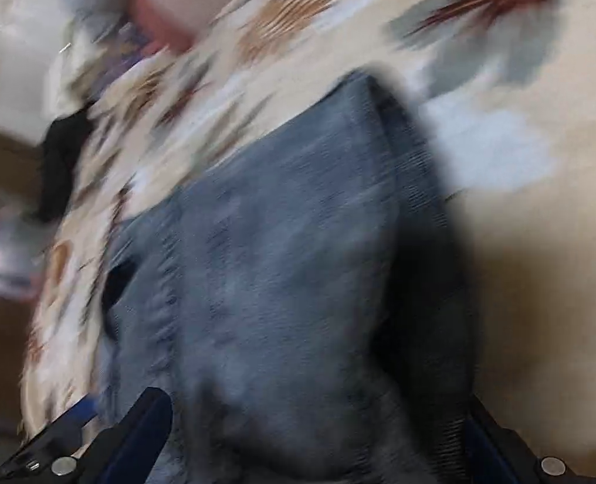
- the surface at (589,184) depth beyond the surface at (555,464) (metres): 0.041
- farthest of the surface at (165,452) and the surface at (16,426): surface at (16,426)
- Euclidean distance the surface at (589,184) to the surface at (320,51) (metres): 0.210
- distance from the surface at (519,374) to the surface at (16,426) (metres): 1.403
